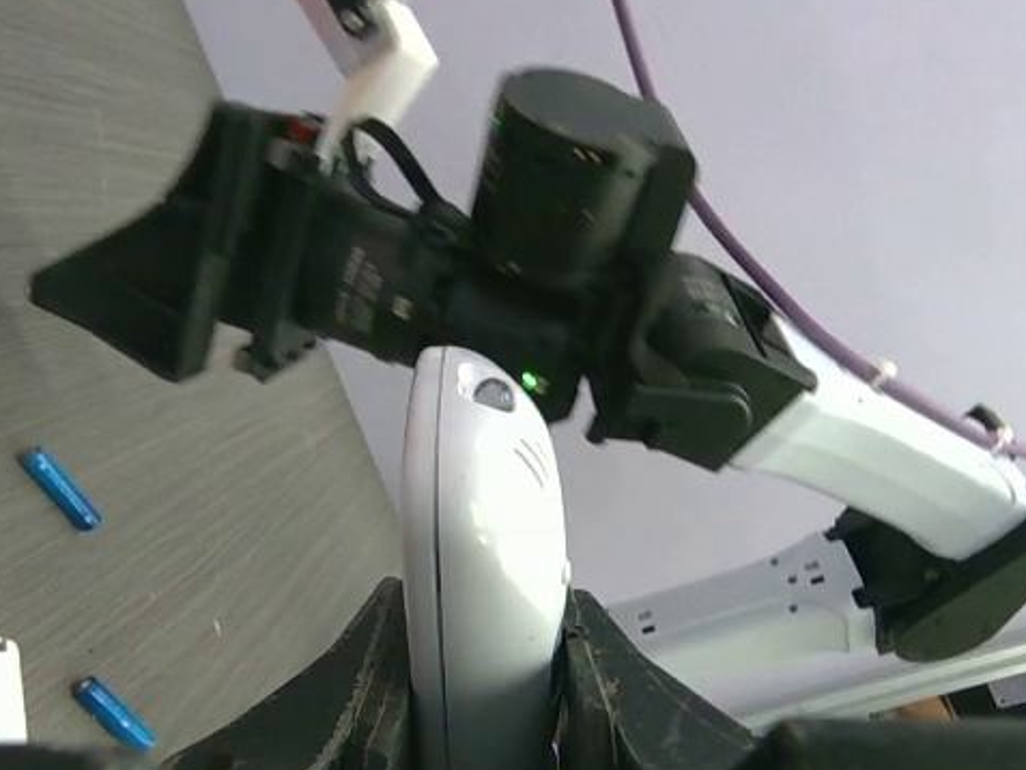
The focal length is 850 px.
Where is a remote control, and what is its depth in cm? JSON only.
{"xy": [485, 534], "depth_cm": 9.3}
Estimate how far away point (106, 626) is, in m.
0.377
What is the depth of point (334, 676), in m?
0.098
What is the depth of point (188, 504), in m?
0.472
